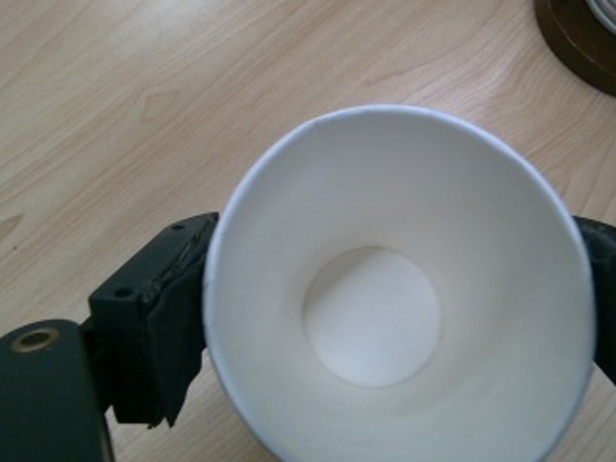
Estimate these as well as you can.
Query: From the camera's point of view, which is nearer: the surface at <516, 58> or the unprinted white cup seen at <397, 289>?
A) the unprinted white cup seen at <397, 289>
B) the surface at <516, 58>
Result: A
Query: Estimate the distance between the camera and the surface at <143, 205>.
A) 4.9 inches
B) 7.2 inches
C) 10.5 inches
D) 15.4 inches
Result: B
Query: From this vantage point, how far off is the surface at <8, 226>?
A) 4.8 inches
B) 3.3 inches
C) 7.2 inches
D) 2.2 inches
Result: C
Query: Which lies at a shorter distance from the camera: the surface at <37, 22> or the surface at <33, 251>?
A) the surface at <37, 22>
B) the surface at <33, 251>
Result: B
Query: Let me know the depth of the surface at <272, 54>.
A) 4.0 inches
B) 7.8 inches
C) 1.1 inches
D) 2.1 inches
Result: B
Query: What is the Euclidean distance between the unprinted white cup seen at <397, 289> and the surface at <33, 251>?
A) 3.6 inches
B) 2.3 inches
C) 9.3 inches
D) 5.8 inches
Result: D
